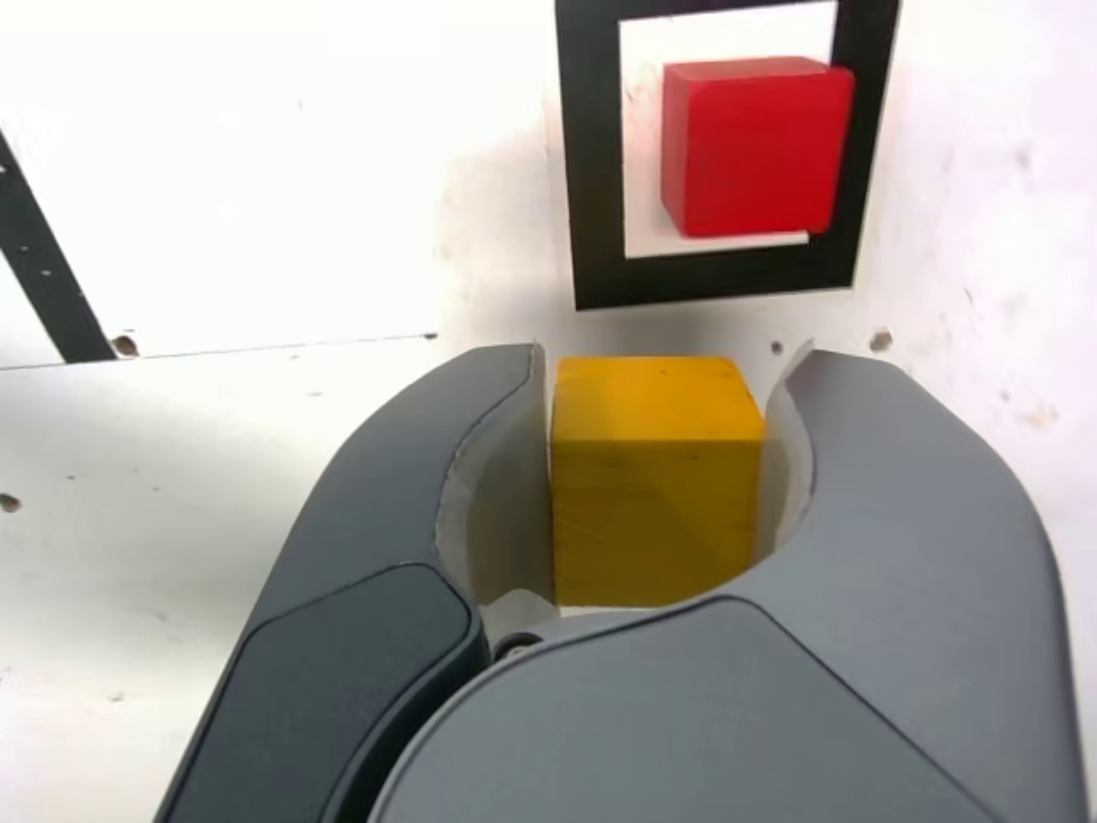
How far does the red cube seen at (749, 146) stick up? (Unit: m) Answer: It stands 0.042 m high.
